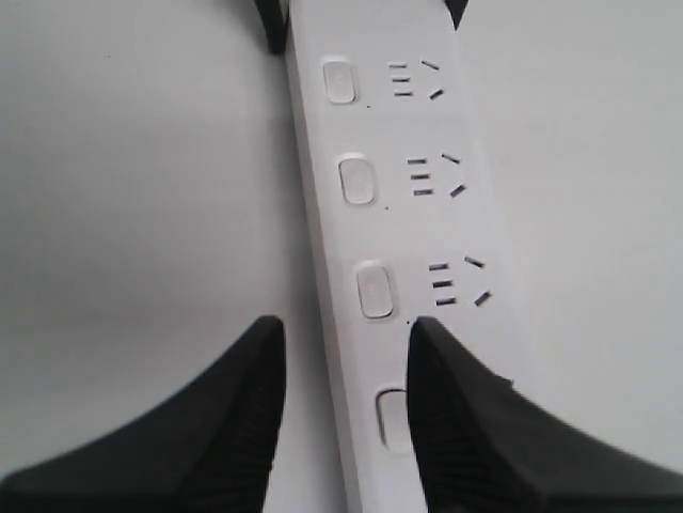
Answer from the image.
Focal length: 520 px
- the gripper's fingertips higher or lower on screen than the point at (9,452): higher
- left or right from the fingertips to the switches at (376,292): right
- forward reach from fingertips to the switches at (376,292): 62 millimetres
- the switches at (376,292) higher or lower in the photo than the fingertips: higher
